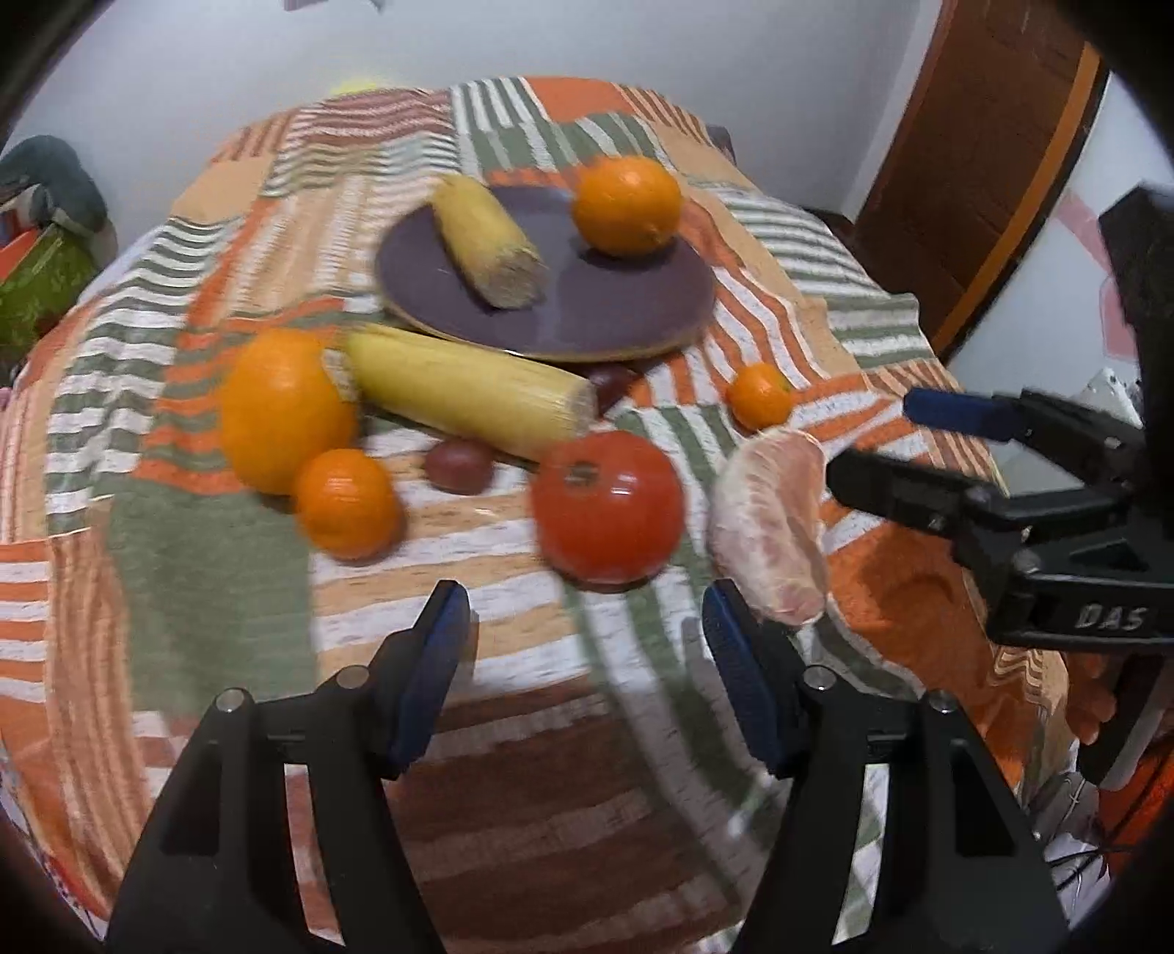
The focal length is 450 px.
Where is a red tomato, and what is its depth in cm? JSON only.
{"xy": [605, 494], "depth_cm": 12.6}
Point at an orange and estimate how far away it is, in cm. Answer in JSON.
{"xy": [287, 395], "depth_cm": 12.6}
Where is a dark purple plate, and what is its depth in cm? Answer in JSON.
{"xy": [605, 310], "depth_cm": 22.8}
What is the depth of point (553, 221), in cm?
26.8
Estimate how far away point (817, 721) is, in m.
0.062
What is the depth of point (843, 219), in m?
1.737
